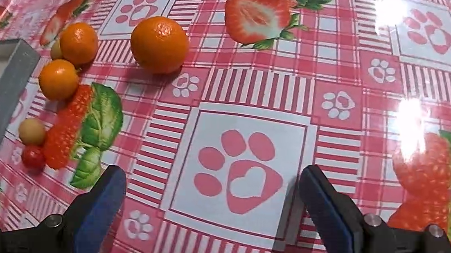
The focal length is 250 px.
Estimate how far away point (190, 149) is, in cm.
14.4
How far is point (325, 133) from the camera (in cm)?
12.6
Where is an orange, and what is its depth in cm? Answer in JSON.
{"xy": [160, 43], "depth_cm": 14.6}
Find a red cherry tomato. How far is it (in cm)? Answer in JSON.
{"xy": [32, 155], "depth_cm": 15.8}
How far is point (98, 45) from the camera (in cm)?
20.2
